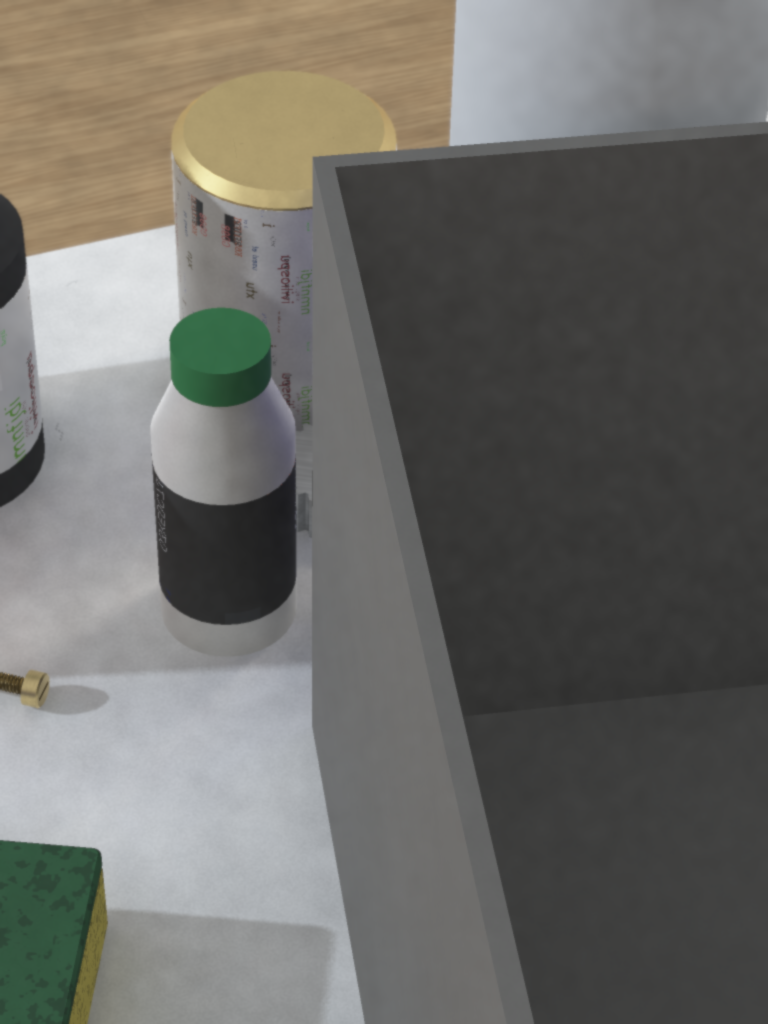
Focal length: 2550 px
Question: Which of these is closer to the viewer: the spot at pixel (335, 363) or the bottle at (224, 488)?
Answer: spot at pixel (335, 363)

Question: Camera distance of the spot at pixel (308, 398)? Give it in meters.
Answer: 0.870

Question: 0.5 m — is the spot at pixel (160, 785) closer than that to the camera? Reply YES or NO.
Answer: NO

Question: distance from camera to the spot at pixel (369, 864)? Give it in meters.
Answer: 0.667

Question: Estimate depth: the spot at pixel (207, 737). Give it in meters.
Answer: 0.793

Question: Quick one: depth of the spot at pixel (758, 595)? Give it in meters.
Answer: 0.779

